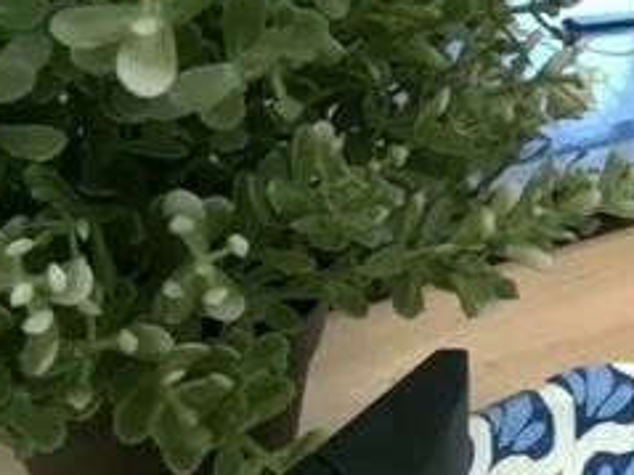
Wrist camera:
Would you say the green potted plant @ [83, 102] sits under 200mm away from the camera? Answer: yes
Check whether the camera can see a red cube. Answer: no
Quick sanity check: pixel [470, 139] more than 70mm out from the camera? Answer: yes
